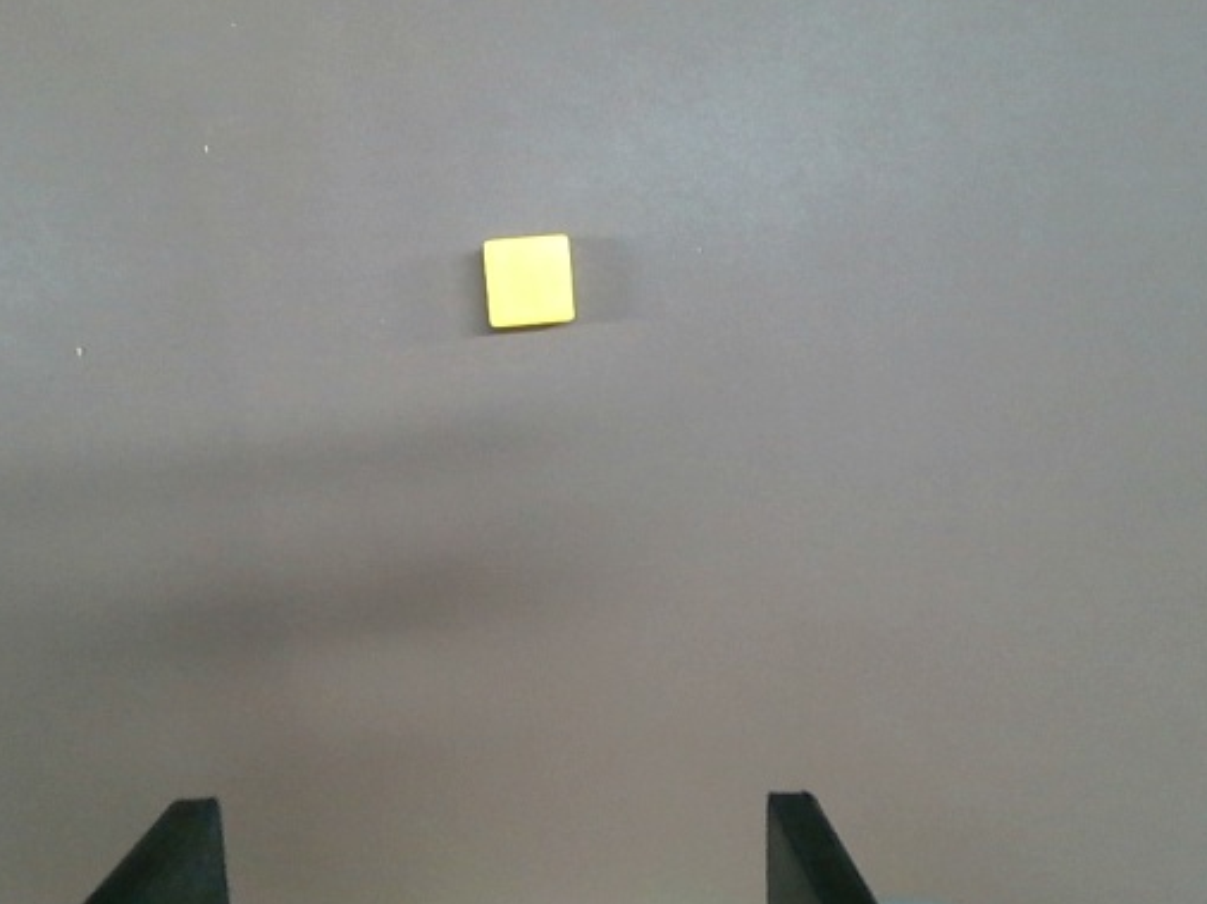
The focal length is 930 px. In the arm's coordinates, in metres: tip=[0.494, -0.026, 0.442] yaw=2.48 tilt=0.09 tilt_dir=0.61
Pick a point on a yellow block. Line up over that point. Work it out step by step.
Yellow block: at (528, 268)
Where the gripper would land: (551, 428)
Offset right in the picture ≈ -0.012 m
Offset up in the picture ≈ 0.101 m
Picture right, in the arm's axes = (cos(yaw), sin(yaw)) = (cos(2.48), sin(2.48)) = (-0.789, 0.614)
Picture up, in the arm's axes = (-sin(yaw), cos(yaw)) = (-0.614, -0.789)
Move = offset right × picture right + offset up × picture up = -0.012 × (-0.789, 0.614) + 0.101 × (-0.614, -0.789) = (-0.053, -0.087) m
New position = tip + move = (0.494, -0.026) + (-0.053, -0.087) = (0.441, -0.113) m
Length of the move = √((-0.053)² + (-0.087)²) = 0.102 m
Lined up before moving (within 0.02 m)? 0.102 ≥ 0.02, so no
